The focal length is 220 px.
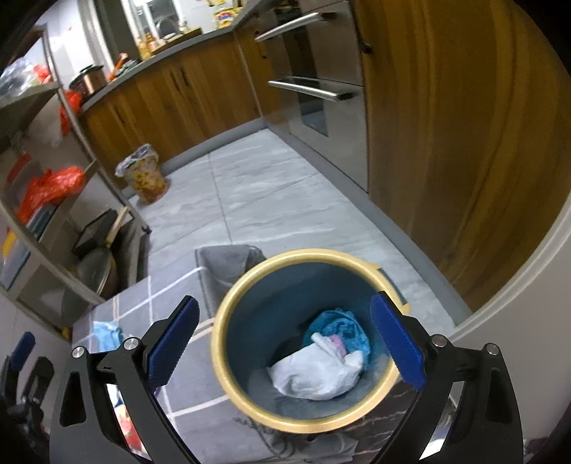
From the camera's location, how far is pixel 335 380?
0.328 metres

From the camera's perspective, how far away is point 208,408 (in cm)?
22.9

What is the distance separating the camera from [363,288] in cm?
31.1

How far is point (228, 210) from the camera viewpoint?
895 mm

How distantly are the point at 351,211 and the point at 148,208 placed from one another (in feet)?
3.629

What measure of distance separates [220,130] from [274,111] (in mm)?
442

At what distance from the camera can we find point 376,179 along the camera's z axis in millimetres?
526

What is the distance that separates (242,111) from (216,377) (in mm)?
1445

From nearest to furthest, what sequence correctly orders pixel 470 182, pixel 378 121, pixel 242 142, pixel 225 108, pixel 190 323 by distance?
pixel 190 323
pixel 470 182
pixel 378 121
pixel 225 108
pixel 242 142

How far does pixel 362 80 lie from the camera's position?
36.3 cm

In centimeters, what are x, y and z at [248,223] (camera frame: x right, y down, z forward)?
(-13.9, -4.8, 81.0)

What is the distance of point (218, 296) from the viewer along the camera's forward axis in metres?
0.377

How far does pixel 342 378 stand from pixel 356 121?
0.567 metres

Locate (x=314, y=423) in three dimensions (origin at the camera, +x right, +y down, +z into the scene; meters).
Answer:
(0.032, 0.210, 0.178)

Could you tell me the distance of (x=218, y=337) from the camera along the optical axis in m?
0.273

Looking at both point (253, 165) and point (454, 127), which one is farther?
point (253, 165)

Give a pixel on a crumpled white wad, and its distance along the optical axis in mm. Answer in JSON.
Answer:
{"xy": [314, 375], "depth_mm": 354}

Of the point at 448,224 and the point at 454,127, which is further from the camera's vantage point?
the point at 448,224
